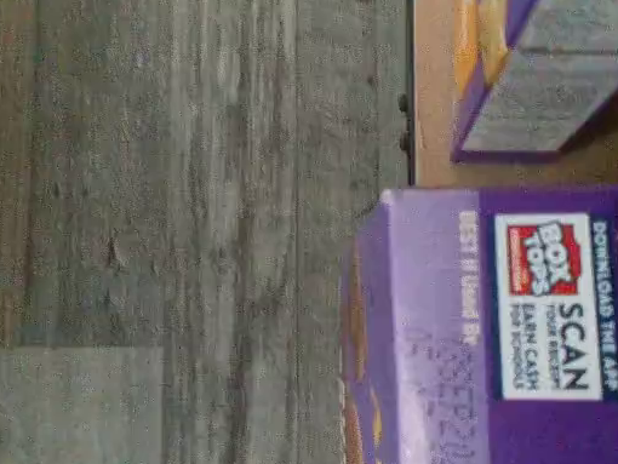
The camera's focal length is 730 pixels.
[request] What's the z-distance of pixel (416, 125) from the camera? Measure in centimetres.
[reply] 35.8 cm
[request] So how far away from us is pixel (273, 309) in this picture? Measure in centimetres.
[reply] 41.4 cm
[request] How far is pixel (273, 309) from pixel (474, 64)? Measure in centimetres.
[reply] 19.2 cm
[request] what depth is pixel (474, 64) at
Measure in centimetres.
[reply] 27.7 cm
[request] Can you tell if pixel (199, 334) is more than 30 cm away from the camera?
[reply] Yes
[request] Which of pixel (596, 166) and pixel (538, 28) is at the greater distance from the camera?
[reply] Pixel (596, 166)
